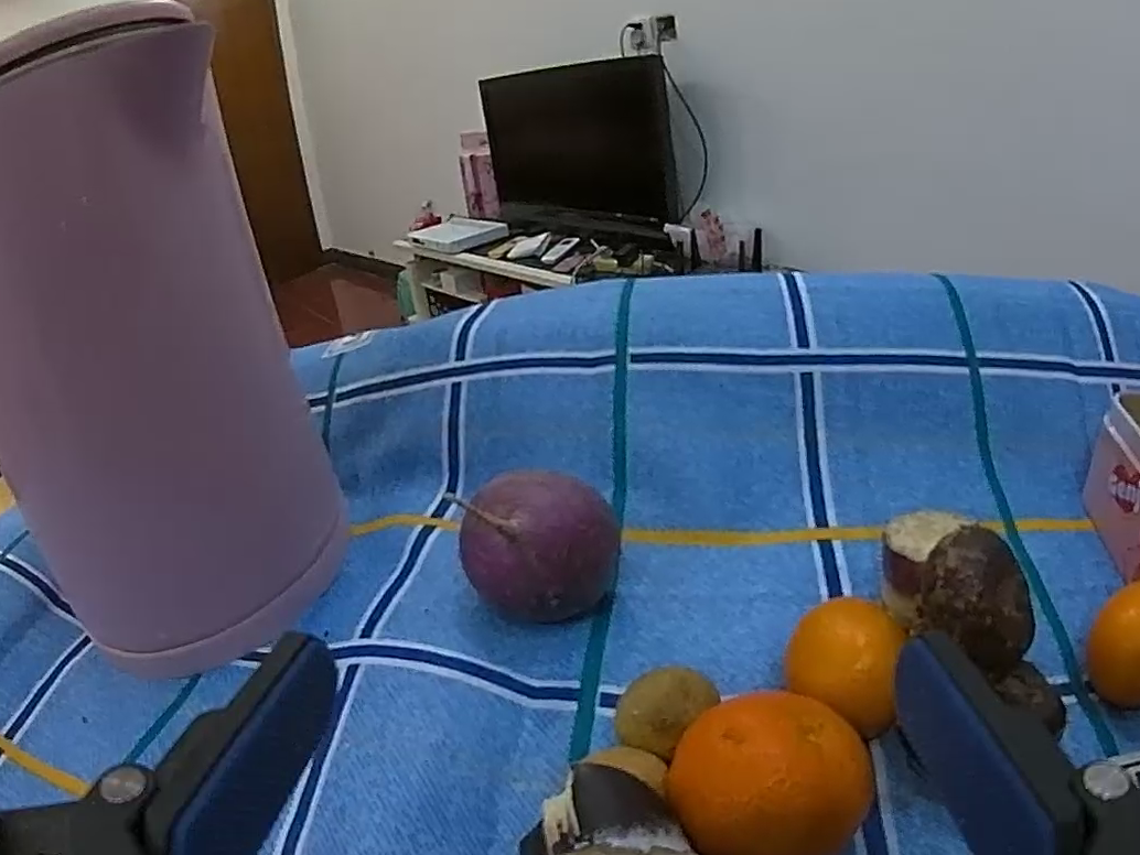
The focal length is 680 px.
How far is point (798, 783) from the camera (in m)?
0.126
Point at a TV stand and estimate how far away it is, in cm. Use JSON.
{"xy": [507, 269], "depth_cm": 179.7}
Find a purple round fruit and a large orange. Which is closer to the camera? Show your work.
Purple round fruit: pixel (539, 560), depth ≈ 19.8 cm
Large orange: pixel (769, 783), depth ≈ 12.6 cm
Compare the depths: 12.6 < 19.8
Closer: large orange
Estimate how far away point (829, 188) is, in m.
1.391
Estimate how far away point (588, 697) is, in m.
0.189
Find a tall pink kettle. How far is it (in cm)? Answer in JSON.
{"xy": [115, 378], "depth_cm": 16.6}
